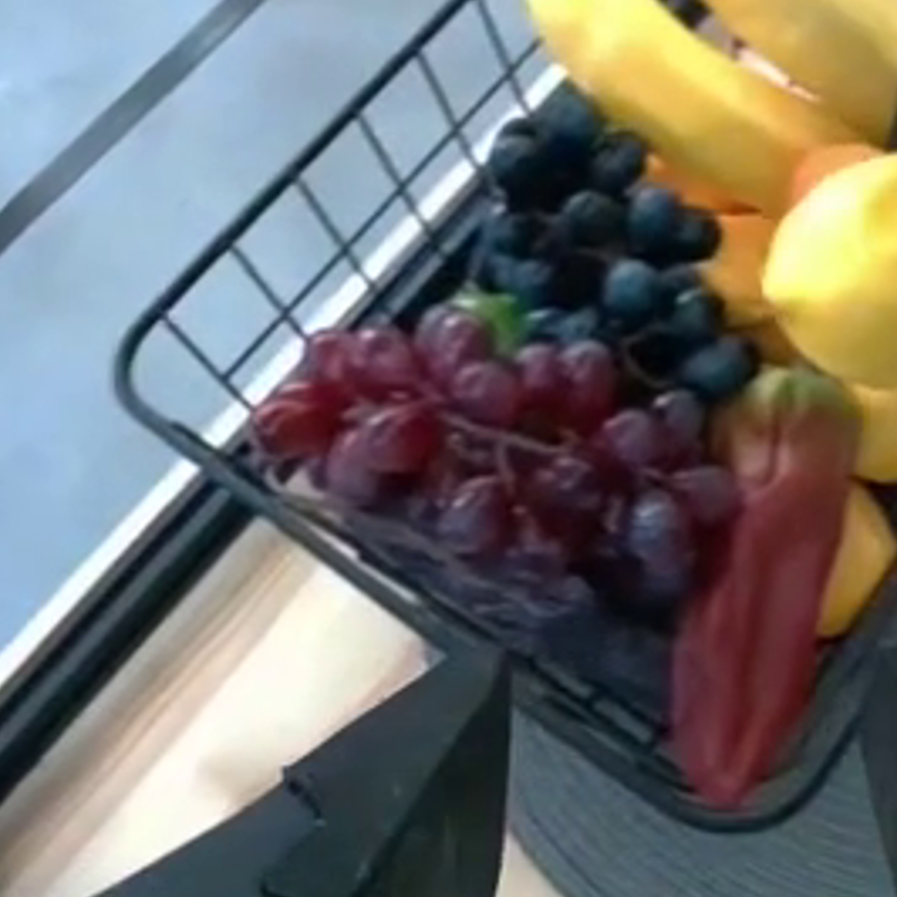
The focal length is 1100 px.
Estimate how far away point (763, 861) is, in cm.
33.2
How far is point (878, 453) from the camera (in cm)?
32.1
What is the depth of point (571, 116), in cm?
32.6
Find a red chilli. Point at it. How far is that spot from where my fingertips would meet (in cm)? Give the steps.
Where the fingertips would meet: pixel (709, 701), depth ≈ 11.0 cm
Red chilli: pixel (753, 581), depth ≈ 29.6 cm
Ahead = object depth − fingertip depth = 29.6 − 11.0 = 18.6 cm
Right of the fingertips ≈ 2.9 cm
Down from the fingertips ≈ 0.0 cm
Distance = √(ahead² + right² + down²) = √(18.6² + 2.9² + 0.0²) = 18.8 cm
